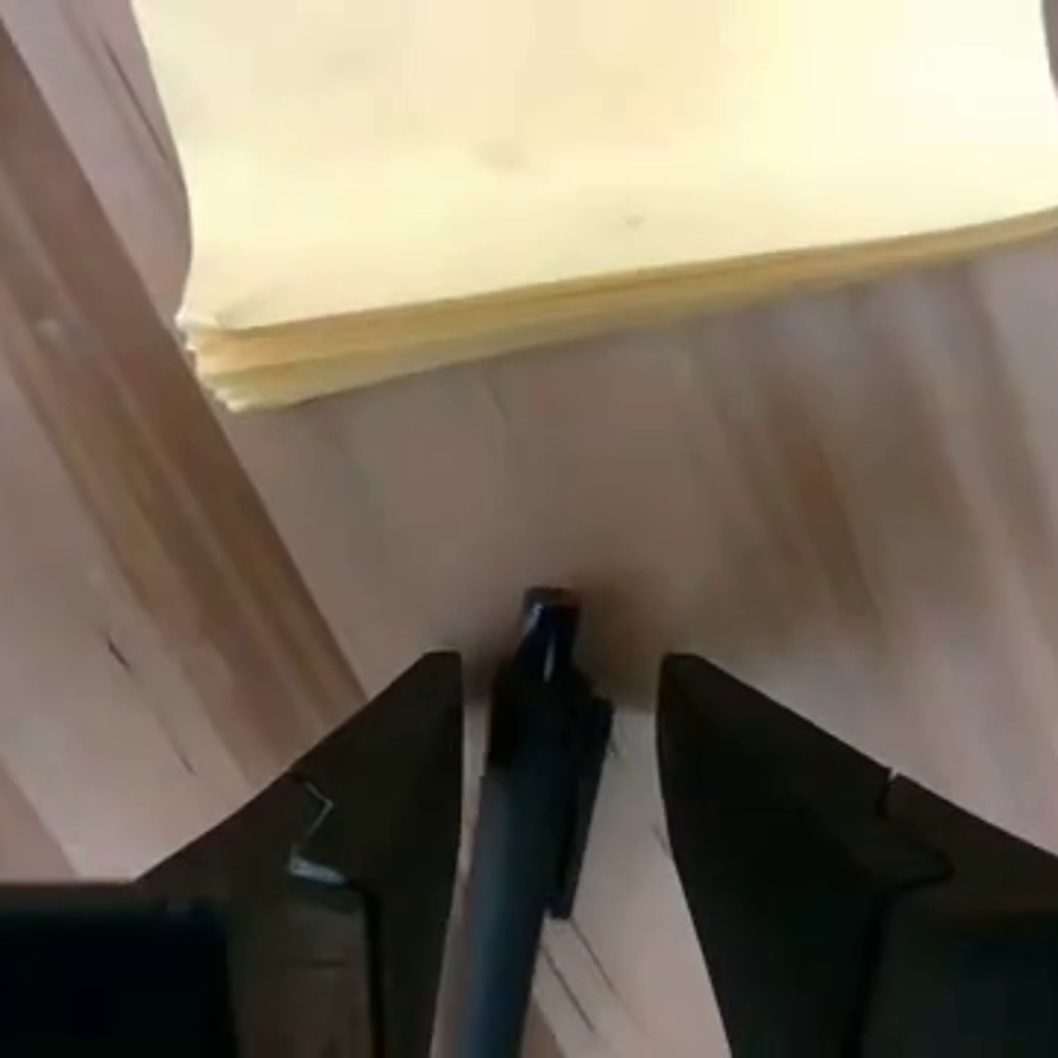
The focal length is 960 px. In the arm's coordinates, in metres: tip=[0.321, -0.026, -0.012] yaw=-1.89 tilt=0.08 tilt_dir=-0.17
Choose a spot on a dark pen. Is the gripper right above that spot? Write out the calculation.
Dark pen: at (539, 771)
Spot straight below the gripper: (580, 702)
Error right in the image ≈ -0.005 m
Error up in the image ≈ -0.007 m
Image right, in the arm's axes = (cos(yaw), sin(yaw)) = (cos(-1.89), sin(-1.89)) = (-0.314, -0.949)
Image up, in the arm's axes = (-sin(yaw), cos(yaw)) = (0.949, -0.314)
Move = error right × image right + error up × image up = -0.005 × (-0.314, -0.949) + (-0.007) × (0.949, -0.314) = (-0.005, 0.007) m
Goal = tip + move = (0.321, -0.026) + (-0.005, 0.007) = (0.316, -0.019) m
Distance to move = √((-0.005)² + 0.007²) = 0.009 m
Lined up (within 0.02 m)? 0.009 < 0.02, so yes
